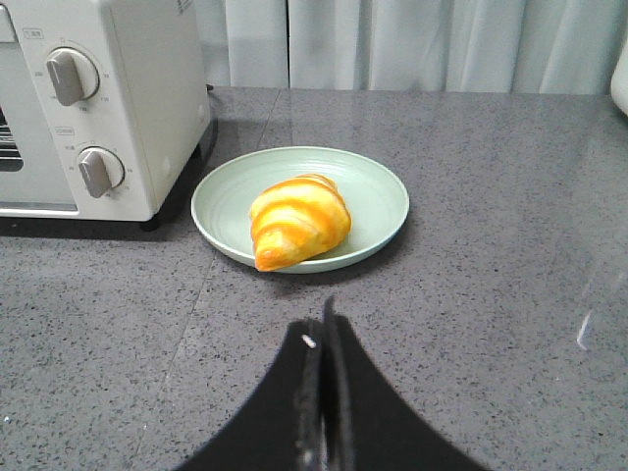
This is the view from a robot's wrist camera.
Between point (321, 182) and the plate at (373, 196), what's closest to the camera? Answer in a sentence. Between point (321, 182) and the plate at (373, 196), the one that comes first in depth is point (321, 182).
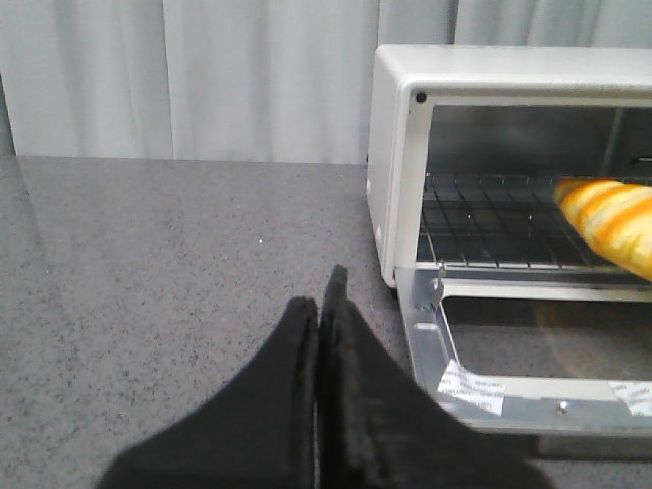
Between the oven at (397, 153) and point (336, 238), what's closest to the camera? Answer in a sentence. Between the oven at (397, 153) and point (336, 238), the one that comes first in depth is the oven at (397, 153).
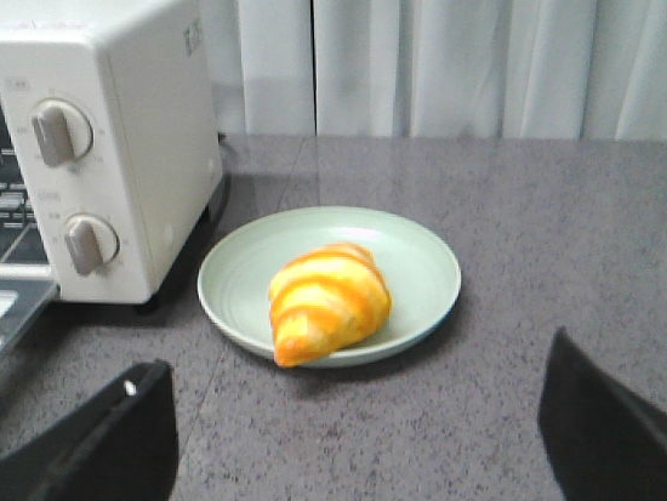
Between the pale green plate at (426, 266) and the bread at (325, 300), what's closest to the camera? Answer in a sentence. Between the pale green plate at (426, 266) and the bread at (325, 300), the one that comes first in depth is the bread.
